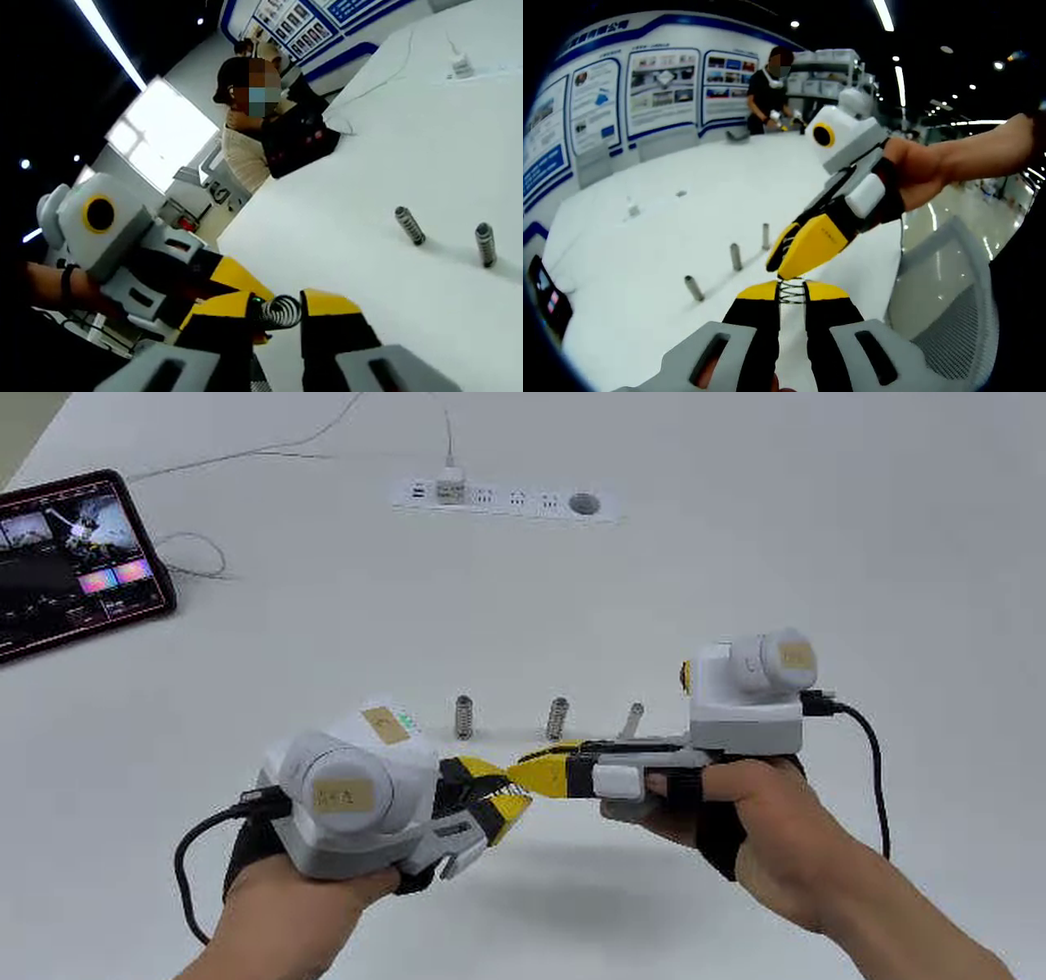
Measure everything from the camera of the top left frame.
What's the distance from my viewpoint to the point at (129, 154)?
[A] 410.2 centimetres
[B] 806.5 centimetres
A
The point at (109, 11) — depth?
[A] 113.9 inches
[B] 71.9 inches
B
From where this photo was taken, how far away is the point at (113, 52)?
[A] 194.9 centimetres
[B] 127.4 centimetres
A
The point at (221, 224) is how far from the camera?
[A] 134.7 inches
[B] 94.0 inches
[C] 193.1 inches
A
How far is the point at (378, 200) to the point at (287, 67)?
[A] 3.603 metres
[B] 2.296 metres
B
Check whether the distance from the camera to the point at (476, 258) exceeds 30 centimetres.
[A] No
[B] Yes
A
